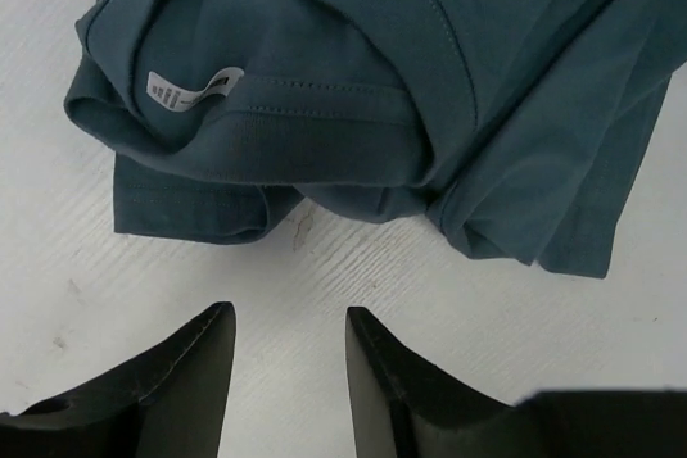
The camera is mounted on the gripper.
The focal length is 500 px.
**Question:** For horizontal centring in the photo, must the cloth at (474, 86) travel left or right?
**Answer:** Left.

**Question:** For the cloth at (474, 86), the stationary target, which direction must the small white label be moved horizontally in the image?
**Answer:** Right.

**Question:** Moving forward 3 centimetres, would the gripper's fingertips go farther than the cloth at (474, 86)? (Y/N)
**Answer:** N.

